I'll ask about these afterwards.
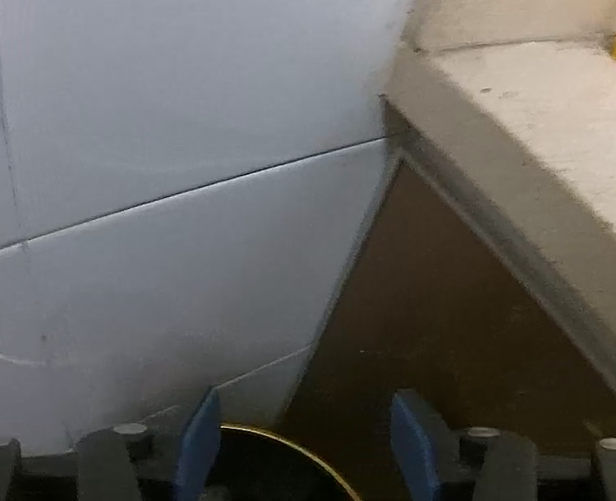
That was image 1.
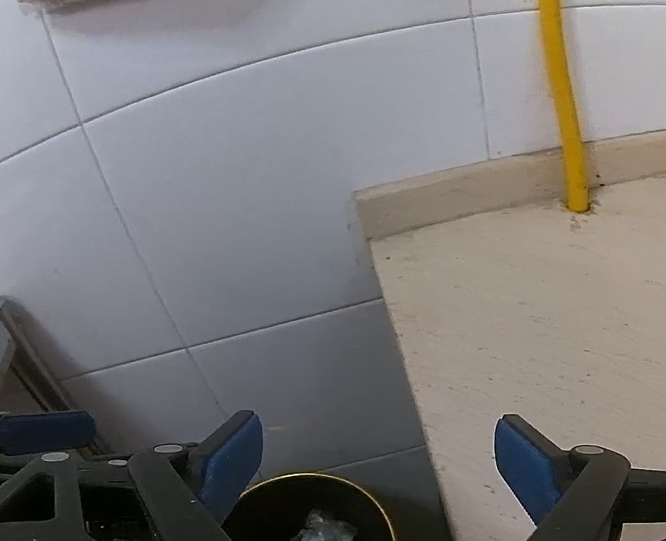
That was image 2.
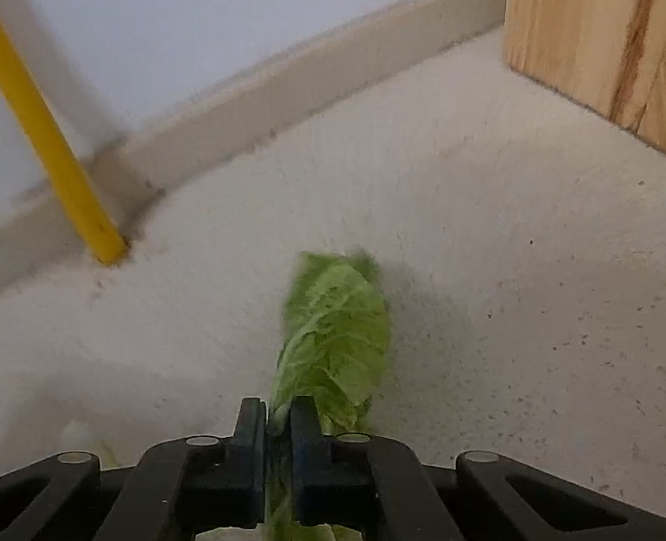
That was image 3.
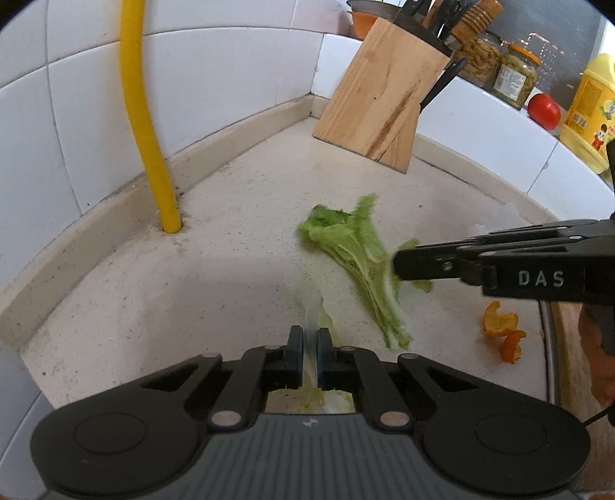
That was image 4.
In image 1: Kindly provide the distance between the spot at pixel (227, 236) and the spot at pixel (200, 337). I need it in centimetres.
10.4 cm or so.
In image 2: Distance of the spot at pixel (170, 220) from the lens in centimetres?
The camera is 44.5 cm from the spot at pixel (170, 220).
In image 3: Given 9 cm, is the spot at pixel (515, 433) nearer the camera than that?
No
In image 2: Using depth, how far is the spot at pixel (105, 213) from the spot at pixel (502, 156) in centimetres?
That's roughly 35.1 cm.
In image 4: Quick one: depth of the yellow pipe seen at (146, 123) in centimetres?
The camera is 17.3 cm from the yellow pipe seen at (146, 123).
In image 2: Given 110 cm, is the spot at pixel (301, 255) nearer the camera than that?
Yes
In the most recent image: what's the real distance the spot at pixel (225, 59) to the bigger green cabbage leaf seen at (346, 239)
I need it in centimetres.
I get 23.1 cm.
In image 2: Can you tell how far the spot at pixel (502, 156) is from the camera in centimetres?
Somewhere near 43.8 cm.
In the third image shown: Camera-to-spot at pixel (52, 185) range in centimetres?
Its depth is about 29.4 cm.
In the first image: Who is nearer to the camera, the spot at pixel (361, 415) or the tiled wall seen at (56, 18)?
The tiled wall seen at (56, 18) is the nearer one.
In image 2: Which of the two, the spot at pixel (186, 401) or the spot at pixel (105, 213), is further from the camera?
I'd go with the spot at pixel (186, 401).
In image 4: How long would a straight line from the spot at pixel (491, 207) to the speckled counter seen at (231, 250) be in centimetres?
My estimate is 42.0 cm.
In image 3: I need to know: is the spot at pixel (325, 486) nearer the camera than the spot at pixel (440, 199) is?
Yes
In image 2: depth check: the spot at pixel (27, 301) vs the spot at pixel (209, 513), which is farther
The spot at pixel (27, 301) is deeper.
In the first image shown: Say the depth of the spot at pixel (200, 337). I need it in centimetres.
The depth is 42.5 cm.
